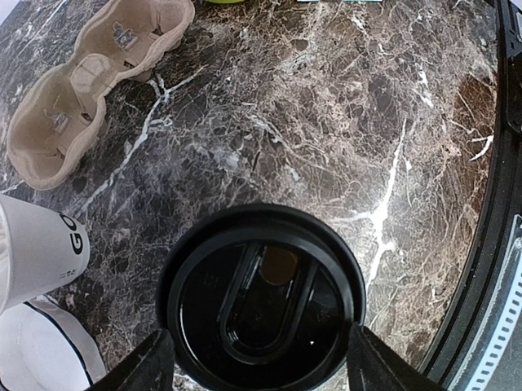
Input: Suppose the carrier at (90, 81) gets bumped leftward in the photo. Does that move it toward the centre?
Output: No
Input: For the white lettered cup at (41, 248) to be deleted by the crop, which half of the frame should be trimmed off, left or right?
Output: Left
